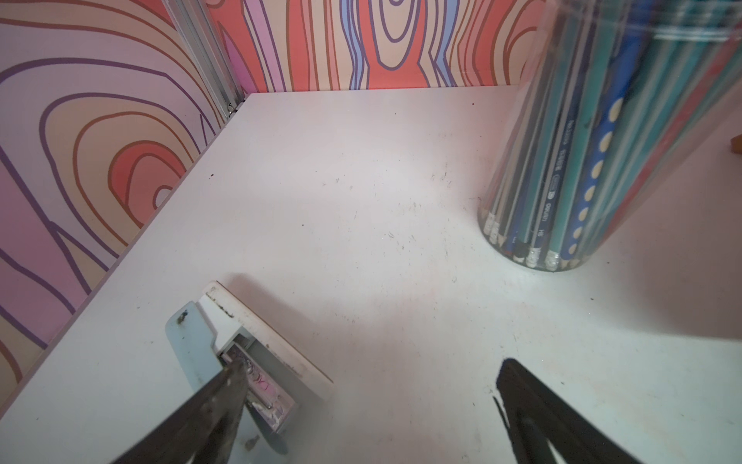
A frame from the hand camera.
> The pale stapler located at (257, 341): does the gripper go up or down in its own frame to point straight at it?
down
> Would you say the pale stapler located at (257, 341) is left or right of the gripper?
left
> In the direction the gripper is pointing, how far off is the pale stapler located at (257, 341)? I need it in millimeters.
about 42 mm
